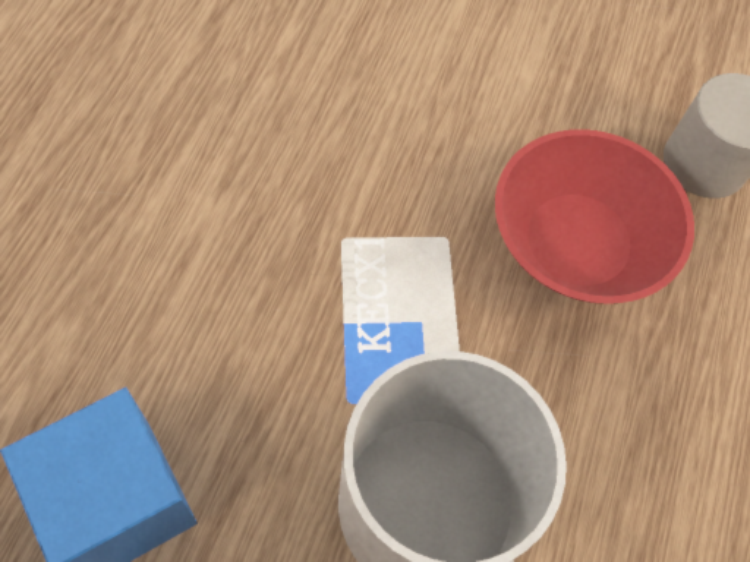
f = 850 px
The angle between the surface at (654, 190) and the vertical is 33 degrees.
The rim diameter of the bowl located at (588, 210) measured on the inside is 9 cm.
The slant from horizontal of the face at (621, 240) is 1 degree.
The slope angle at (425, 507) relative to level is 0 degrees.
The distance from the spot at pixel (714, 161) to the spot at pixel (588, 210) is 6 cm.
